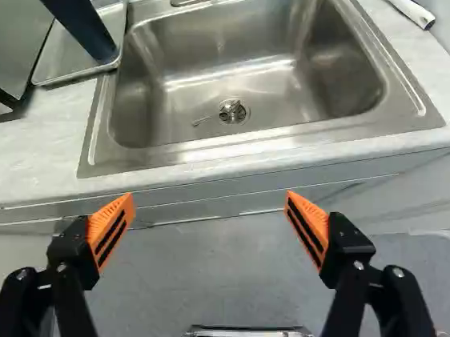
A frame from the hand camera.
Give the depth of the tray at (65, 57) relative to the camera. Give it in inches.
20.3 inches
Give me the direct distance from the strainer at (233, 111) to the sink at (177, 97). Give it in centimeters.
20.1 centimeters
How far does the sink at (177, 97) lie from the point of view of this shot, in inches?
26.1 inches
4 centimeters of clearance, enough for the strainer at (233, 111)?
No
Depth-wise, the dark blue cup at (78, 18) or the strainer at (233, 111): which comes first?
The dark blue cup
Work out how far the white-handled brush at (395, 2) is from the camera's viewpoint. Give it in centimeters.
39.4 centimeters
